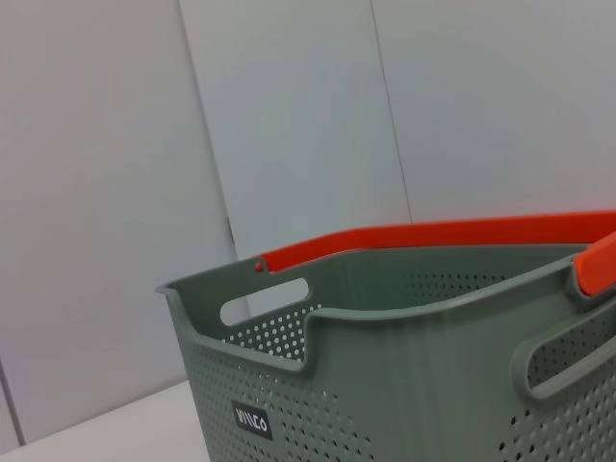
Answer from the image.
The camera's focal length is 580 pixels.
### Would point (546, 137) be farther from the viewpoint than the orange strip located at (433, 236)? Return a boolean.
false

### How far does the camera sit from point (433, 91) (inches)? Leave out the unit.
22.2

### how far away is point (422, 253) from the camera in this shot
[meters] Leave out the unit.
0.599

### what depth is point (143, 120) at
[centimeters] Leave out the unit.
87.4

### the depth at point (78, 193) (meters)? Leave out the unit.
0.823

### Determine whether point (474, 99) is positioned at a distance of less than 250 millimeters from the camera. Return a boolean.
false

